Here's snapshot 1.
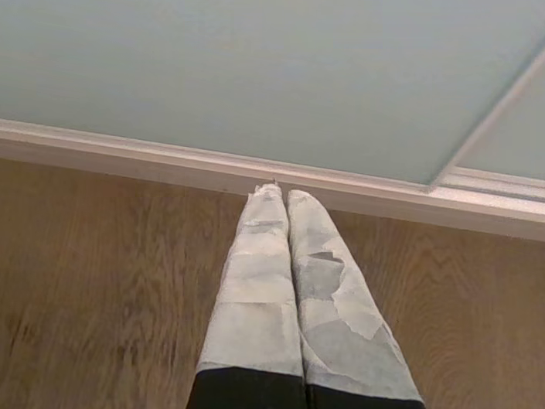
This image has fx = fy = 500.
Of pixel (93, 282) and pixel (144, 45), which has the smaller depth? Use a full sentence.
Of the two, pixel (93, 282) and pixel (144, 45), the one nearest the camera is pixel (144, 45).
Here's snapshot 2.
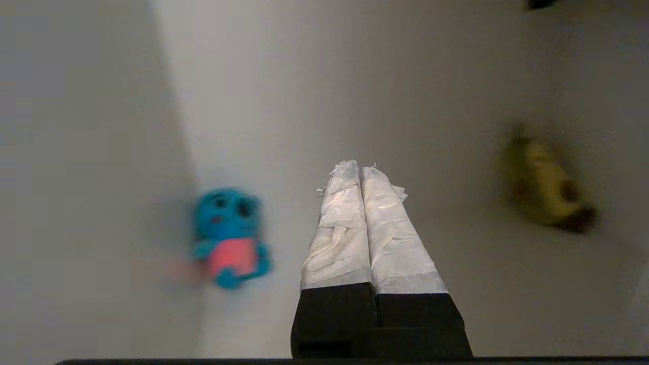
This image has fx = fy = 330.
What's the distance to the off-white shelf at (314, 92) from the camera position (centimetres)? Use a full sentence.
The picture puts the off-white shelf at (314, 92) at a depth of 56.0 cm.
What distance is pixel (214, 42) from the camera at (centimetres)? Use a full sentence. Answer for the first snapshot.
The camera's distance to pixel (214, 42) comes out to 57.0 cm.
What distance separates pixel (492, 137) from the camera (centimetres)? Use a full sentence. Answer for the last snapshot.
From the lens, pixel (492, 137) is about 71.7 cm away.
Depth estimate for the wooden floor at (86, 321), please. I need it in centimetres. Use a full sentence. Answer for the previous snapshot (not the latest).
The wooden floor at (86, 321) appears at a camera distance of 68.0 cm.
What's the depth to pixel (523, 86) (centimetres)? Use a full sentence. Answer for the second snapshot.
From where the picture was taken, pixel (523, 86) is about 66.3 cm away.
